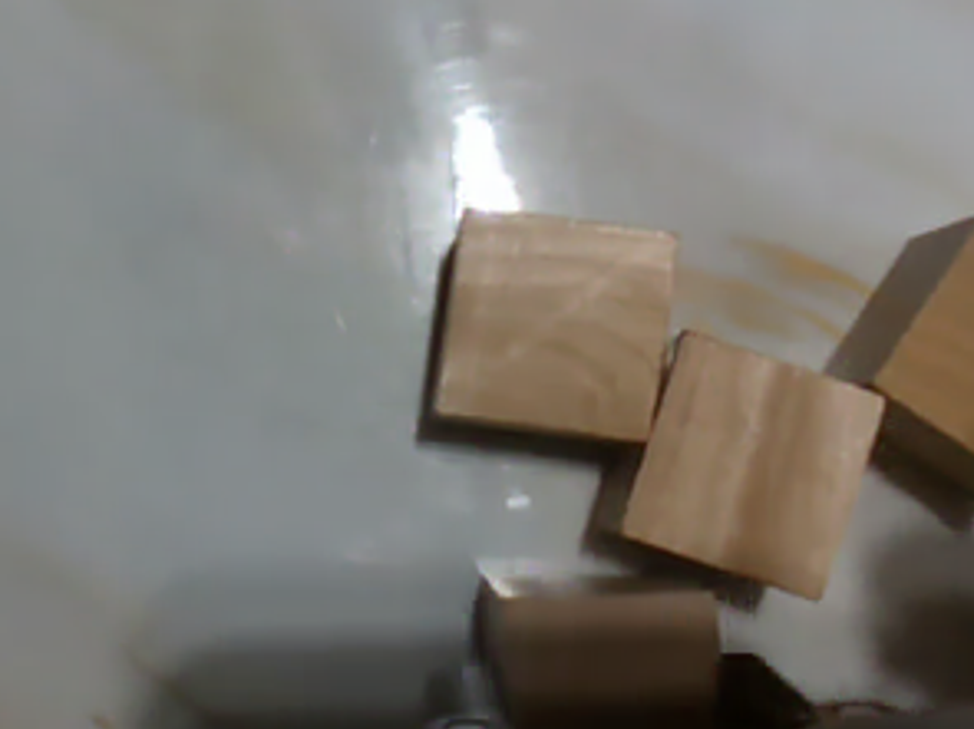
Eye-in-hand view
would the small tan block @ column 744, row 493 be more than 1 cm across
A) Yes
B) No
A
